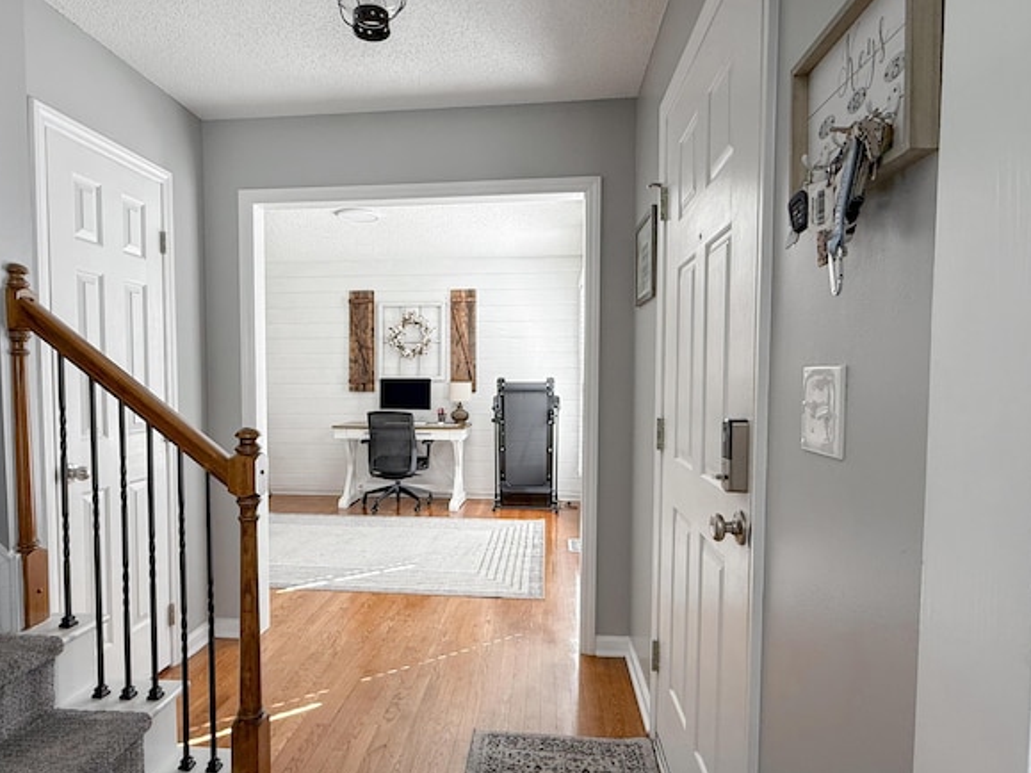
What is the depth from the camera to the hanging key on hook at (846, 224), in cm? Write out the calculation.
Opposite edges: (859, 136), (830, 292)
Actual span across the view ≈ 18.2 cm
Span in pixels = √((859 - 830)² + (292 - 136)²) = 159 px
Focal length ≈ 680 px
Depth = focal length × actual span / span in pixels = 680 × 18.2 / 159 = 77.8 cm
